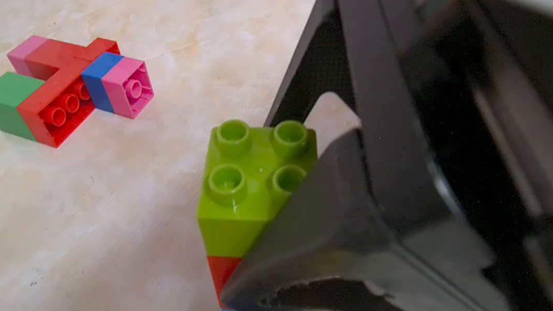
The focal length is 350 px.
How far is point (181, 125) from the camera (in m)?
0.278
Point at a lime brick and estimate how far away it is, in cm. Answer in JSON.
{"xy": [260, 160], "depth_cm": 9.4}
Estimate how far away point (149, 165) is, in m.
0.254
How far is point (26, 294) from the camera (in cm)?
19.7
